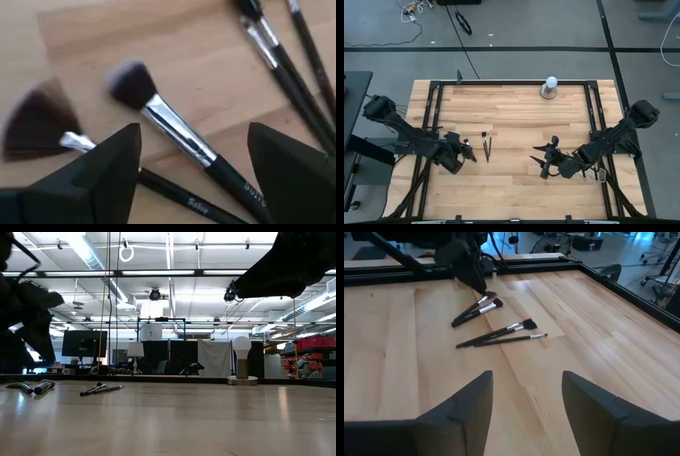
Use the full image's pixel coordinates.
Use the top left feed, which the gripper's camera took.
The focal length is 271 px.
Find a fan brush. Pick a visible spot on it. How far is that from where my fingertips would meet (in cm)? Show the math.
Where the fingertips would meet: at (197, 137), depth ~ 11.0 cm
Fan brush: at (37, 119), depth ~ 13.2 cm
Ahead = object depth - fingertip depth = 13.2 - 11.0 = 2.2 cm
Right of the fingertips ~ -7.6 cm
Down from the fingertips ~ -0.5 cm
Distance = sqrt(ahead**2 + right**2 + down**2) = sqrt(2.2**2 + (-7.6)**2 + (-0.5)**2) = 7.9 cm
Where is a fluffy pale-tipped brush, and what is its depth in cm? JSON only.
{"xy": [152, 108], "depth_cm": 14.5}
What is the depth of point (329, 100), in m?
0.184
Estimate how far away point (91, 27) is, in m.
0.149
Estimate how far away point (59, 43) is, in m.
0.142
